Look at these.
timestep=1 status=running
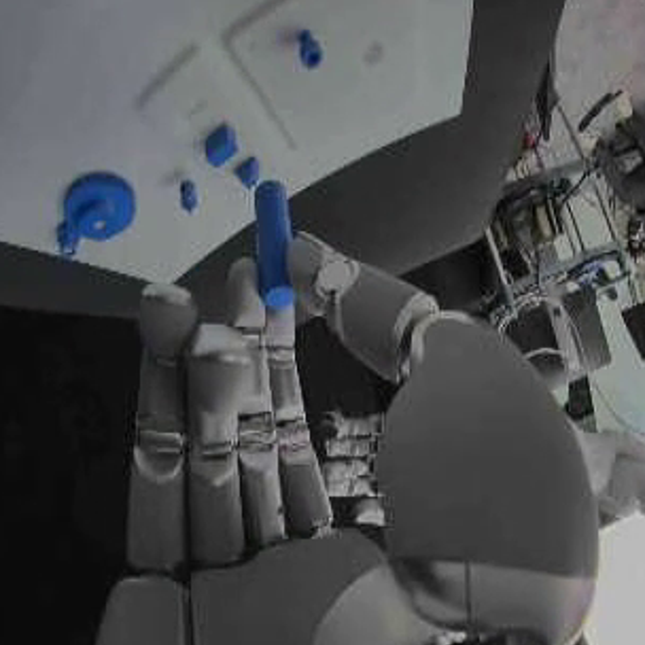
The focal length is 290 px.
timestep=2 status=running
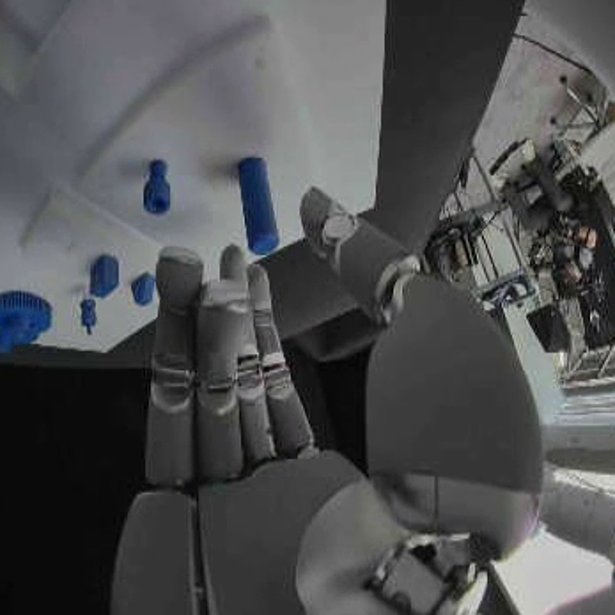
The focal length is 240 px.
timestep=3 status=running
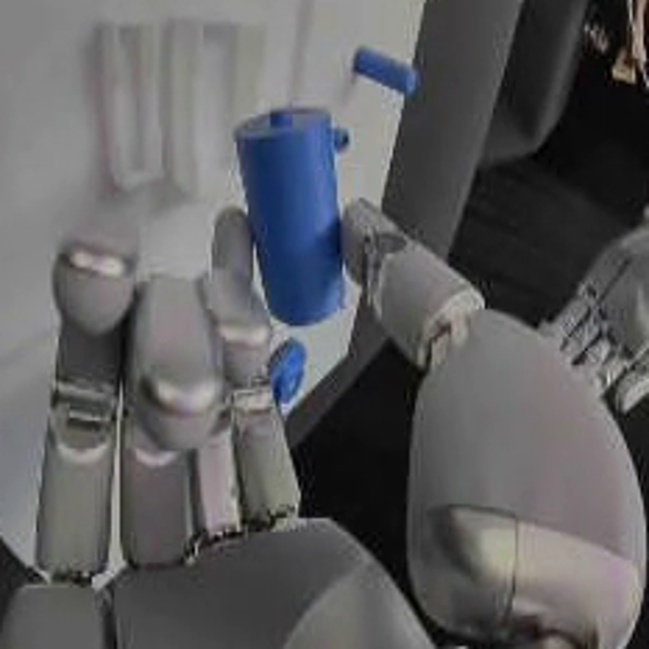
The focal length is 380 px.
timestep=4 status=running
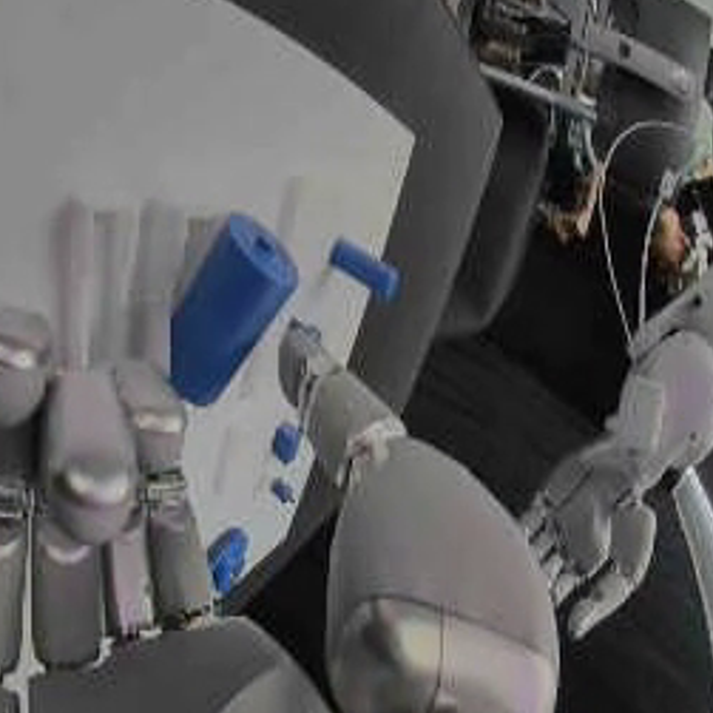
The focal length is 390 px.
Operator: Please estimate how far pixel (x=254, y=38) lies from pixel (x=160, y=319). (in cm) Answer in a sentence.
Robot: My estimate is 10.2cm.
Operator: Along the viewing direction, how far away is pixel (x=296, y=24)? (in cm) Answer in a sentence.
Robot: Pixel (x=296, y=24) sits about 15.9cm away.
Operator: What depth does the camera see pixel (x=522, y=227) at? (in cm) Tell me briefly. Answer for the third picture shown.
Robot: Looks like 213.7cm.
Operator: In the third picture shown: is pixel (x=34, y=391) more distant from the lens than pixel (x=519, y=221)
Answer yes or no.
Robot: no
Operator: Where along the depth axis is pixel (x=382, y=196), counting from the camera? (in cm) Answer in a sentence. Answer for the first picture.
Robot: It's 36.1cm away.
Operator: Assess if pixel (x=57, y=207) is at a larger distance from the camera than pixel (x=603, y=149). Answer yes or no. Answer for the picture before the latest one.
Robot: no
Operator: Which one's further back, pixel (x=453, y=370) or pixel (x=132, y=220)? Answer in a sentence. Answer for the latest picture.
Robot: I think pixel (x=453, y=370).
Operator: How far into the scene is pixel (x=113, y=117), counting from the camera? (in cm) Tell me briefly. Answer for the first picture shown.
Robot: Roughly 14.4cm from the viewpoint.
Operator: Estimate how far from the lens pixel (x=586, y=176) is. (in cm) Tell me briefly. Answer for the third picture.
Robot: Looks like 253.8cm.
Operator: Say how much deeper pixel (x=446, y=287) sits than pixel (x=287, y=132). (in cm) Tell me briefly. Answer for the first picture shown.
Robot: 109.8cm farther.
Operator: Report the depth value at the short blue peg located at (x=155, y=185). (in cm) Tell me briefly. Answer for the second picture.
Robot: Close to 9.1cm.
